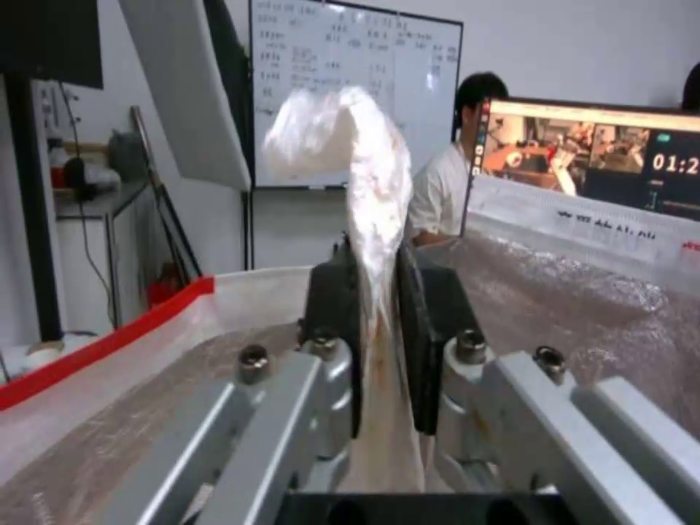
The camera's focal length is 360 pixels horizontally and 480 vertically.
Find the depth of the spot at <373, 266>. 0.111 m
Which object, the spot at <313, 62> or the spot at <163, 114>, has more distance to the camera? the spot at <313, 62>
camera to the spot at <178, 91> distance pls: 1.413 m
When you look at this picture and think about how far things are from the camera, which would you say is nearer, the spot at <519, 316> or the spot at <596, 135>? the spot at <519, 316>
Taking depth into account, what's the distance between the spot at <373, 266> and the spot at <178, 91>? 1.561 m
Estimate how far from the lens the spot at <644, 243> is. 0.213 m
